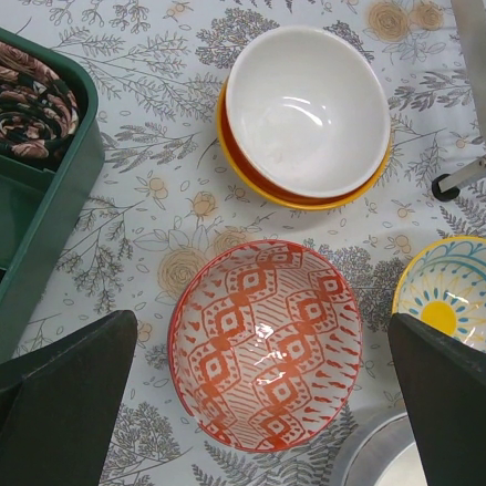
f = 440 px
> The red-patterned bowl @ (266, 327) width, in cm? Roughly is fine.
roughly 11 centimeters
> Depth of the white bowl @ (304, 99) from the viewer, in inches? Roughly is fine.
roughly 13 inches
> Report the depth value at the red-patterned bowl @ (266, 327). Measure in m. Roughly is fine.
roughly 0.29 meters
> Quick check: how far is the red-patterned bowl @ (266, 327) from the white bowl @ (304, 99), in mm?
roughly 172 millimeters
